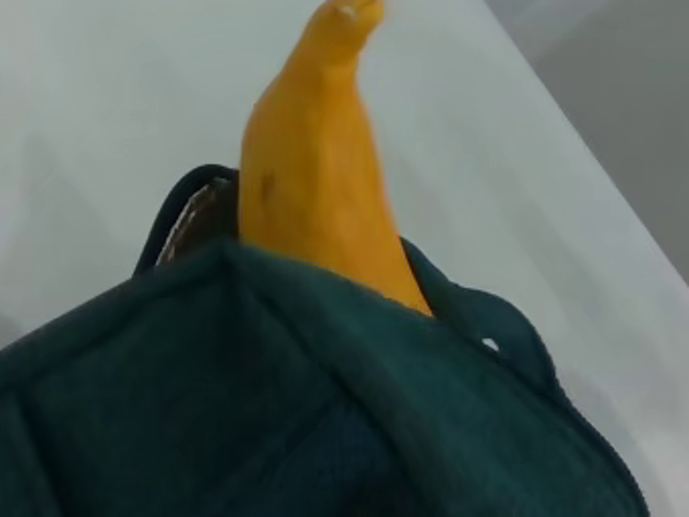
The depth of the surface at <633, 151> is 158.0 centimeters.
The depth of the surface at <570, 167> is 82.9 centimeters.
The depth of the surface at <128, 155> is 50.1 centimeters.
